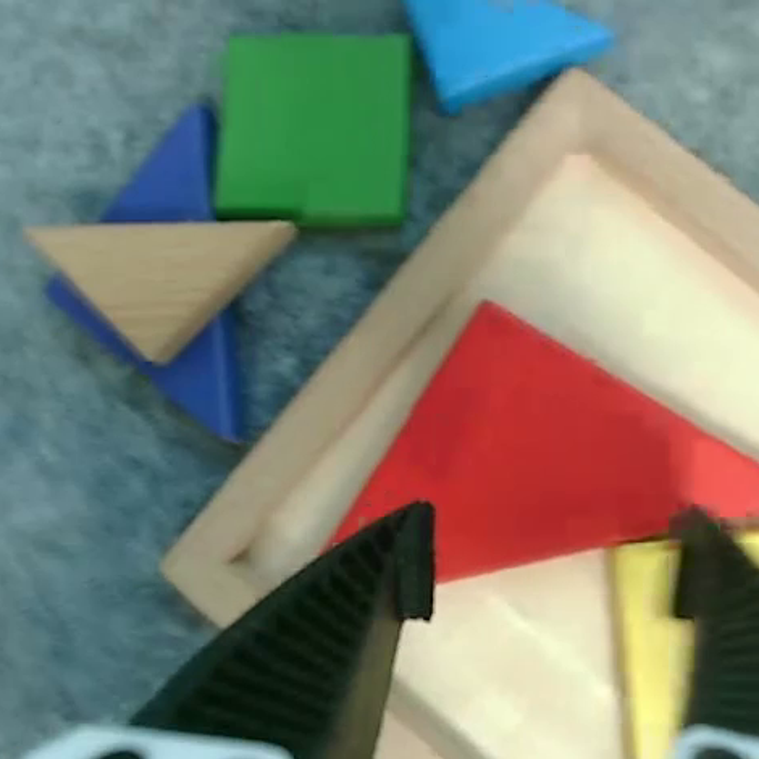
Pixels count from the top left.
The large red triangle at (x=543, y=459) is at a depth of 5.2 inches.
The real-world width of the green square at (x=312, y=146) is close to 1.4 inches.
